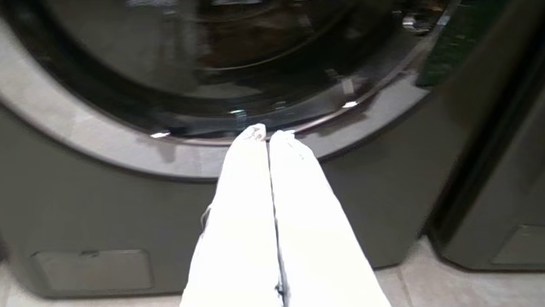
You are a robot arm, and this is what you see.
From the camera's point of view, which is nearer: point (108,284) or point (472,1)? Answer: point (472,1)
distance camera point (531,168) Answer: around 68.9 centimetres
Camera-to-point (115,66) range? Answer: around 47.1 centimetres
